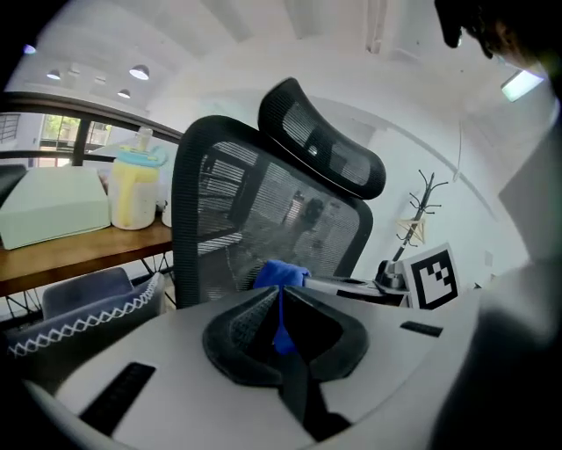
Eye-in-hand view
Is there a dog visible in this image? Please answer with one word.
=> No
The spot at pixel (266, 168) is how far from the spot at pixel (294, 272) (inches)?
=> The distance is about 7.1 inches.
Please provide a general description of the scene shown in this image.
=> The image shows a bright indoor room with white walls, viewed through a wide-angle lens over a pale round surface. A black mesh office chair stands in the centre, with a wooden table to the left holding a pale green box-like object and a yellow and white bottle. On the right are a dark coat stand and a black-and-white square marker.
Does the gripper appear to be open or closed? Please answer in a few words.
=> It appears to be open.
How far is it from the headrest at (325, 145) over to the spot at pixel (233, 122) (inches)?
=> The distance is about 7.8 inches.
